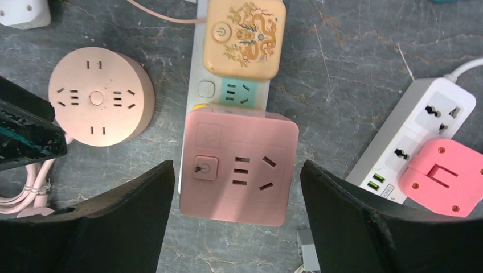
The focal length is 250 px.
the beige adapter seen at (101, 90) offset from the gripper tips along pointing direction (millimetres) = 110
the pink plug seen at (441, 179) forward offset from the gripper tips along the gripper's axis (millimetres) = 29
side shift to align with the beige adapter seen at (101, 90) (millimetres; count right as positive) = -138
required lateral move for the pink plug seen at (441, 179) = right
